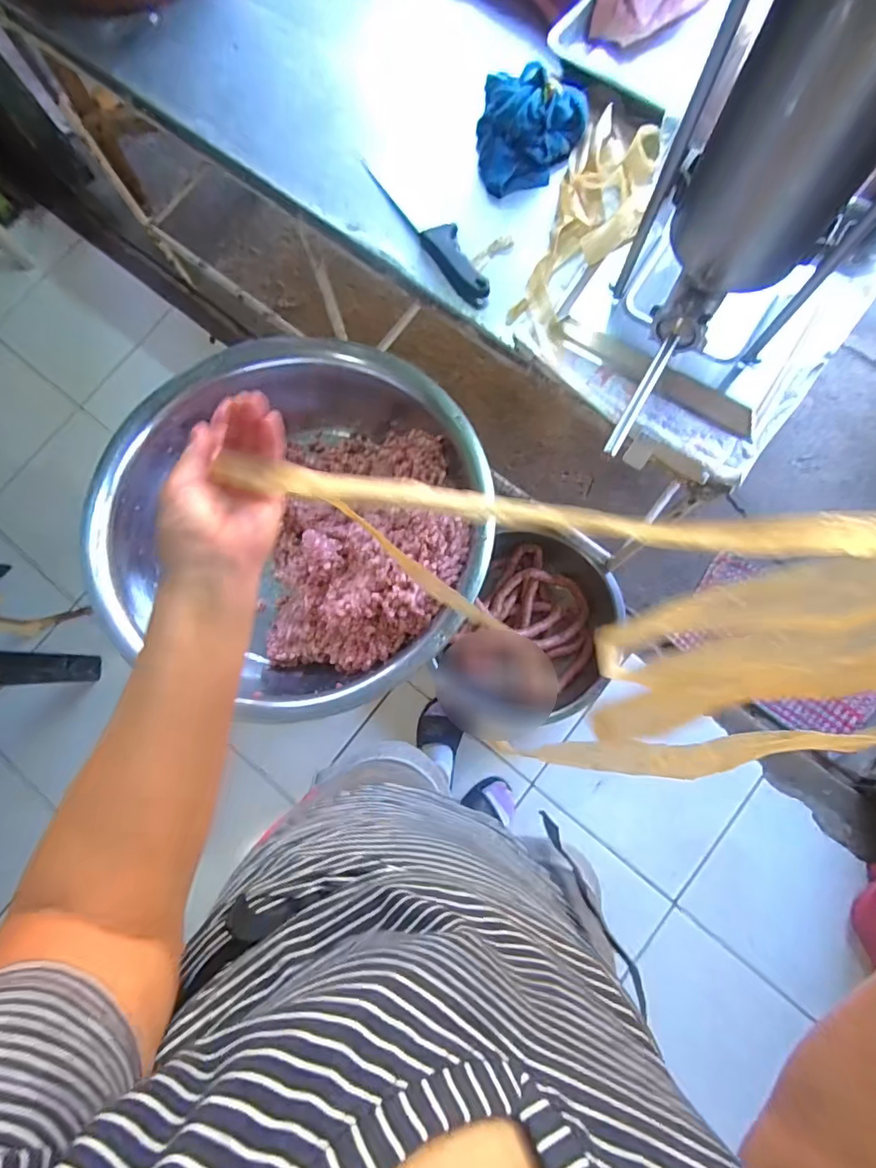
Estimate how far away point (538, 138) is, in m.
0.73
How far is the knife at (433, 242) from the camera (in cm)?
77.0
